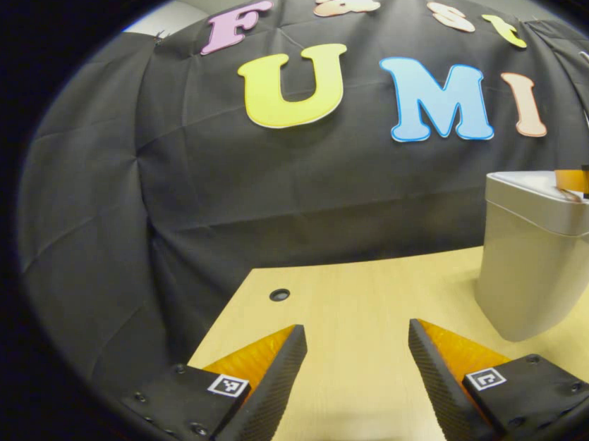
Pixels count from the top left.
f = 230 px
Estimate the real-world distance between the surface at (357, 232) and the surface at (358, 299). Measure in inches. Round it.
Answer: 10
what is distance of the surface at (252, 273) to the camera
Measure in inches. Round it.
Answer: 28
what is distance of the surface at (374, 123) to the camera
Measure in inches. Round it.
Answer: 21
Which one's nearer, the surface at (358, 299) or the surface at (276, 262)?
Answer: surface at (358, 299)
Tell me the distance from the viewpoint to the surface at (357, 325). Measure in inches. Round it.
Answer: 16
